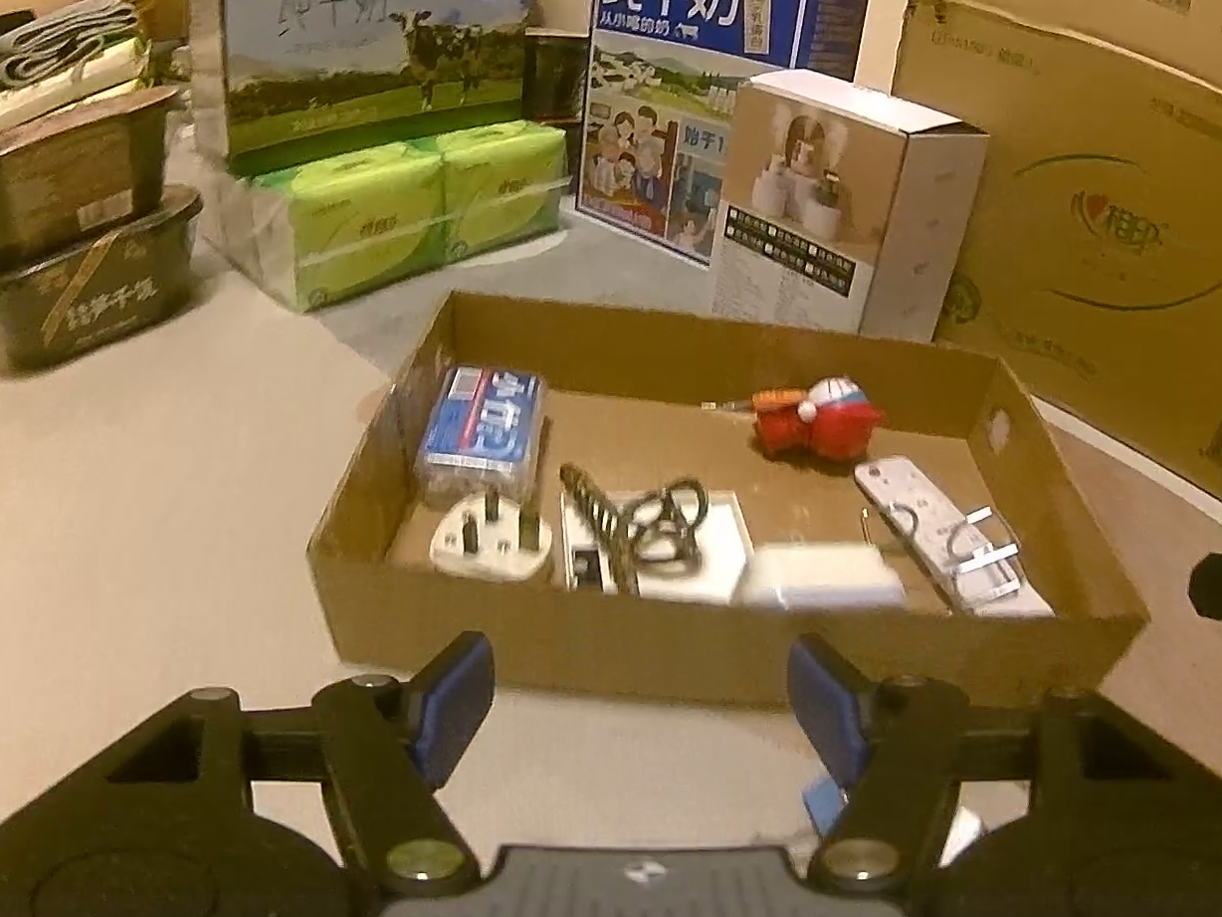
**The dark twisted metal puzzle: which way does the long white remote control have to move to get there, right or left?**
Left.

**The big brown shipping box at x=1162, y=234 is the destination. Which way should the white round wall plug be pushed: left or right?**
Right.

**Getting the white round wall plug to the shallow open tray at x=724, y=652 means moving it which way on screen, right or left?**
Right.

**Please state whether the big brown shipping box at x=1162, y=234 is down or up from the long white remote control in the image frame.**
Up.

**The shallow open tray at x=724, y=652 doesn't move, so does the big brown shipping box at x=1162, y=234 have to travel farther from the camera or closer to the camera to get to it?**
Closer.

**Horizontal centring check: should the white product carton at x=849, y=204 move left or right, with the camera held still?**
Left.

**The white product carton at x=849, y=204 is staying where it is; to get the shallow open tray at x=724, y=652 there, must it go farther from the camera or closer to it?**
Farther.

